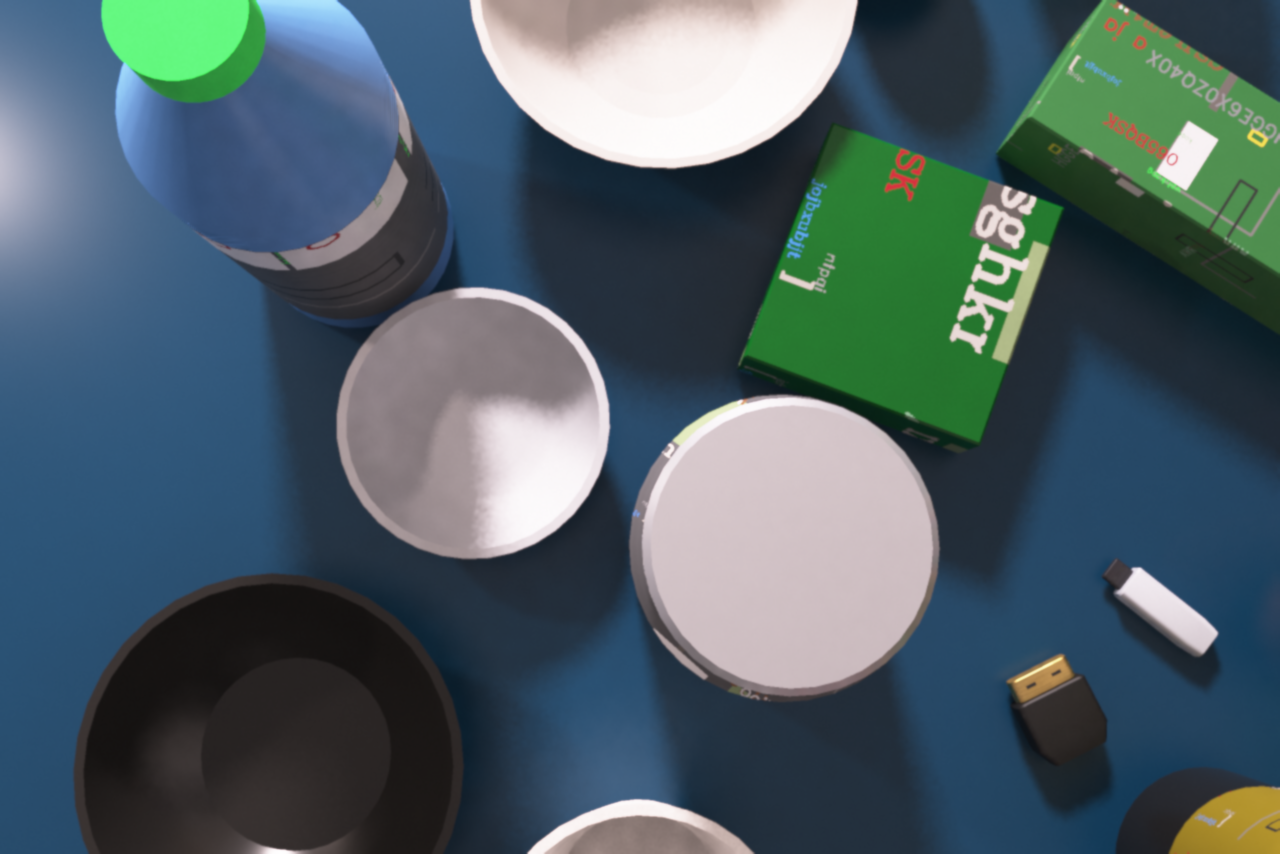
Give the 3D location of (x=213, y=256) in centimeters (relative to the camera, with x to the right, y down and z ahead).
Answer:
(-14.4, -5.8, 45.1)

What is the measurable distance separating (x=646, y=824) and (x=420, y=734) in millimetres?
78

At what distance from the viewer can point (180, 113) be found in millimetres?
294

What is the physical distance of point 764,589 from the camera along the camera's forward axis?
1.036ft

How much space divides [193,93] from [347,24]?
0.189 feet

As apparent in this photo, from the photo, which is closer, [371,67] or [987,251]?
[371,67]

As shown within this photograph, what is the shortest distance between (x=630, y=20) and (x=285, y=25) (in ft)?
0.592

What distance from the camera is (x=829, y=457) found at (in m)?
0.319

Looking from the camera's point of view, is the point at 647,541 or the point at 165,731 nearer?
the point at 647,541

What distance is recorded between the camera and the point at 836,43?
0.417 metres

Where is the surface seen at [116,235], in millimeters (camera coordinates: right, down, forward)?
(-177, -65, 452)

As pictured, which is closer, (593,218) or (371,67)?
(371,67)

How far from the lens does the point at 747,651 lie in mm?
314

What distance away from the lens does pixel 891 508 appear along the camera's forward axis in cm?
31.8

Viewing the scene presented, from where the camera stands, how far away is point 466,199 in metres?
0.454

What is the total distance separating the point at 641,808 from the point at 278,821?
0.457ft

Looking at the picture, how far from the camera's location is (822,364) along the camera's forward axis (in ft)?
1.376
